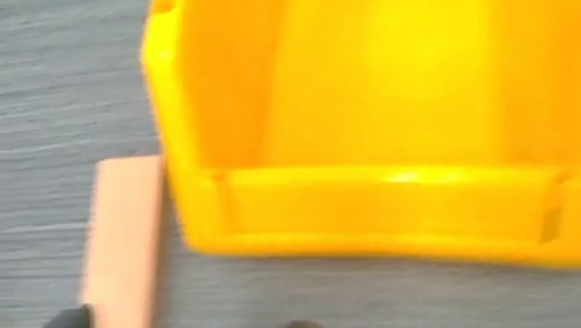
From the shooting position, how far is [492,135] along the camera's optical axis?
0.24 meters

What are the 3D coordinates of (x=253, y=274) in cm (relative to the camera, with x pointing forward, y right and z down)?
(24.5, -1.3, 3.8)

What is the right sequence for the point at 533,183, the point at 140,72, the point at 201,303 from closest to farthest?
the point at 533,183 < the point at 201,303 < the point at 140,72

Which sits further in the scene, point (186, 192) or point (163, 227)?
point (163, 227)

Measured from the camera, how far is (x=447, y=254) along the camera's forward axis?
206 mm

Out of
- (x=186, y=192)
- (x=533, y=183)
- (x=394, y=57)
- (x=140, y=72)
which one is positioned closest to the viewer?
(x=533, y=183)

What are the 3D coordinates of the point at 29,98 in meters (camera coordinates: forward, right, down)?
(0.302, -0.112, -0.028)

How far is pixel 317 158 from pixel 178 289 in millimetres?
67

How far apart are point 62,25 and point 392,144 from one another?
0.16m

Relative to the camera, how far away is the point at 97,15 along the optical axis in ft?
1.02

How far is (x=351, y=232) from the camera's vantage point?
0.21 meters

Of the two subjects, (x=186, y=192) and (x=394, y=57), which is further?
(x=394, y=57)

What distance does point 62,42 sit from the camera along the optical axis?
31.0 centimetres

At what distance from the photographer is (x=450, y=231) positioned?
7.98 inches

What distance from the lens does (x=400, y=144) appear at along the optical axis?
0.25 m

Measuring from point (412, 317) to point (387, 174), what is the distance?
0.05m

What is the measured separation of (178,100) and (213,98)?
2.1cm

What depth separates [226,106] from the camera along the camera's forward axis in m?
0.23

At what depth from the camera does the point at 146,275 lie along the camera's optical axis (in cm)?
24.0

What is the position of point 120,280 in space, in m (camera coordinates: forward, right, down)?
(0.242, -0.059, 0.040)

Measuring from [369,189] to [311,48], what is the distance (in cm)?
8.8

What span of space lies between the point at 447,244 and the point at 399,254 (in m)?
0.01

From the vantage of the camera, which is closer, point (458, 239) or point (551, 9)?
point (458, 239)
